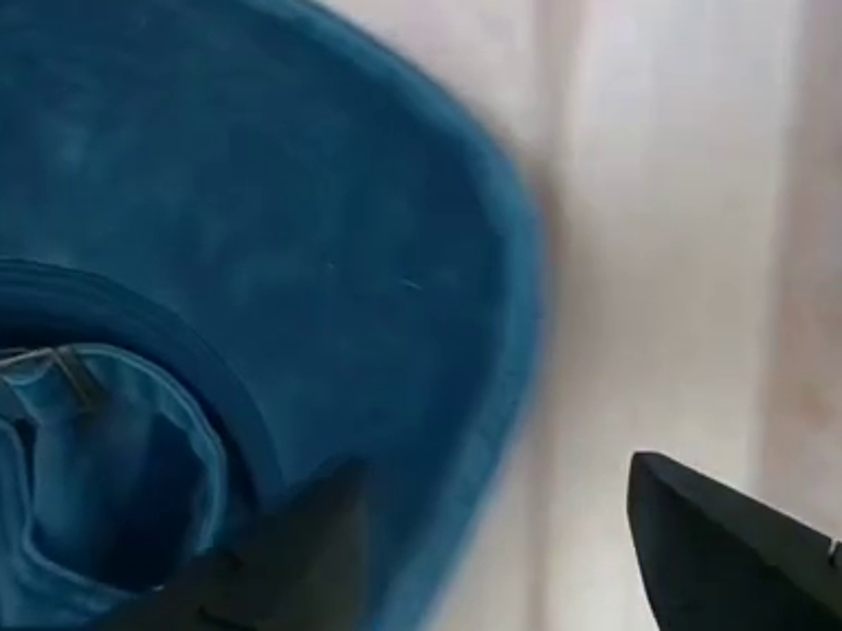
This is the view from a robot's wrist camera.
<question>Gripper-to-blue hat alignment offset, please. (in cm) Roughly is fine. Number only. Positive means right and up.</question>
<answer>-8, +4</answer>
<question>Would the blue hat remain out ahead of the end effector after it moves 2cm forward? Reply YES or NO.</question>
<answer>YES</answer>
